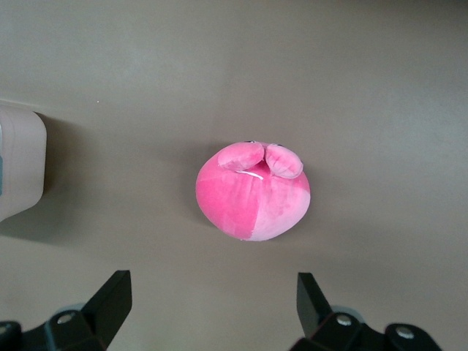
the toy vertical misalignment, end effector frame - 1.0 centimetres up
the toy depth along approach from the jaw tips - 23.7 centimetres
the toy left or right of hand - right
